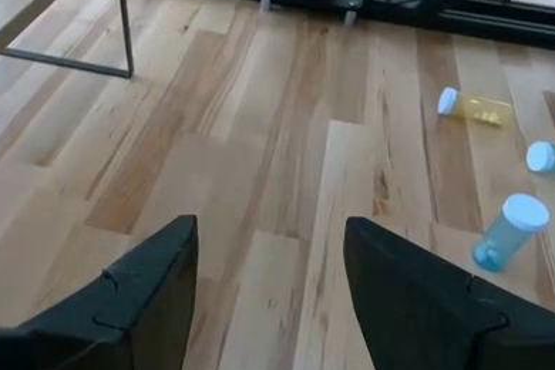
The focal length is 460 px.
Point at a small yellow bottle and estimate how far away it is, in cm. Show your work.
Pixel: (464, 106)
Edges: (438, 99), (512, 115)
Size in the image = sqrt((512 - 438)^2 + (115 - 99)^2) = 76 px
Real size ≈ 7.4 cm
Distance from the camera = focal length * real size / size in the image = 460 * 7.4 / 76 = 44.8 cm
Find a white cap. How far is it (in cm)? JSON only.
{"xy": [524, 209], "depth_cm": 29.9}
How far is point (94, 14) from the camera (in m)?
0.55
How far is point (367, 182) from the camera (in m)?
0.39
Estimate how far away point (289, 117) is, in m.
0.44
